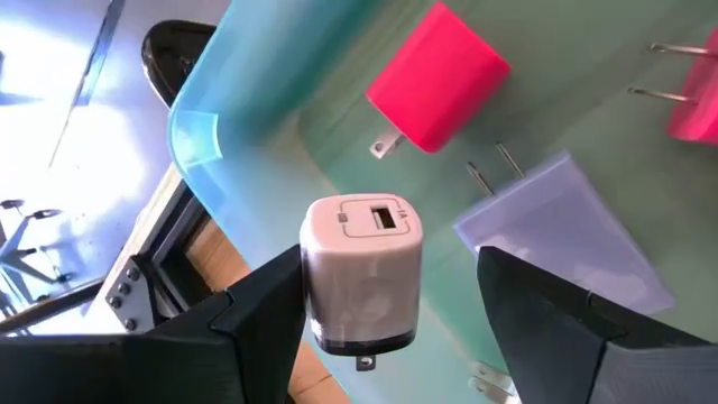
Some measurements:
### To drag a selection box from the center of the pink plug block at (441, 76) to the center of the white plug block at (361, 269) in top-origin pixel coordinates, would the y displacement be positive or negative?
positive

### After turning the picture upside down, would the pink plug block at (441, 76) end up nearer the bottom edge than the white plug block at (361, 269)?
yes

